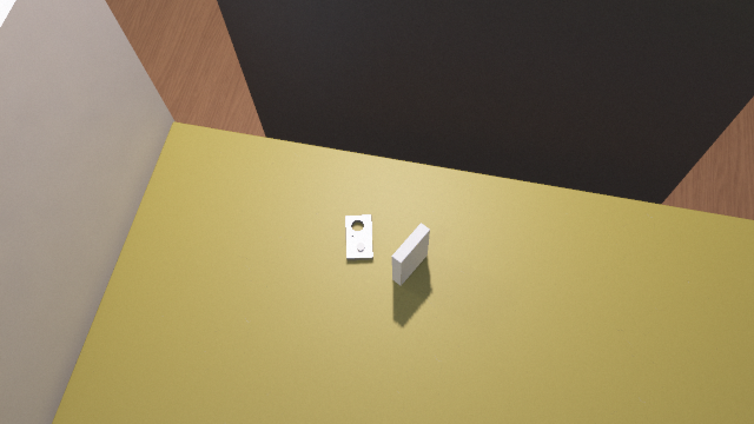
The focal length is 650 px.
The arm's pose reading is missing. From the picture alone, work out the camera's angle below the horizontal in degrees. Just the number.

65

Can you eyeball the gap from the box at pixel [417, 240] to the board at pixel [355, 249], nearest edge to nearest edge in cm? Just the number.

4.8

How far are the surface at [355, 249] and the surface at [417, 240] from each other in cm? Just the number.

14.7

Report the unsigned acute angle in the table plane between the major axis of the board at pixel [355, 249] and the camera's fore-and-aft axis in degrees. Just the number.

2

